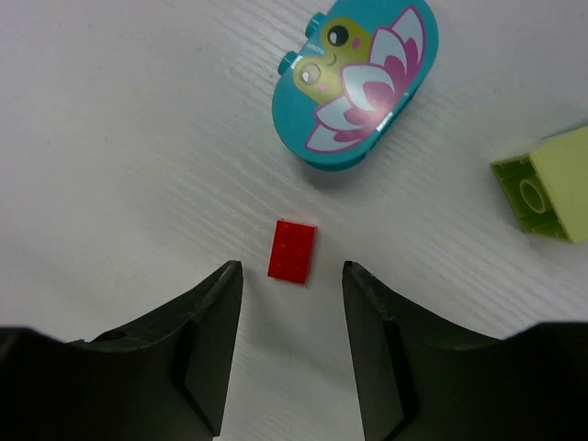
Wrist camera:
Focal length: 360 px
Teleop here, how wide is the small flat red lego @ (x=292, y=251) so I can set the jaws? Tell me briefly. 1.7 cm
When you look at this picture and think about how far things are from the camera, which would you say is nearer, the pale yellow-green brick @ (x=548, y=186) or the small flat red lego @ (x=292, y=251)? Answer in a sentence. I'd say the pale yellow-green brick.
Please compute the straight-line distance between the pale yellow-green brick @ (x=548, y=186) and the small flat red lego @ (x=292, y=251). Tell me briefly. roughly 9.0 cm
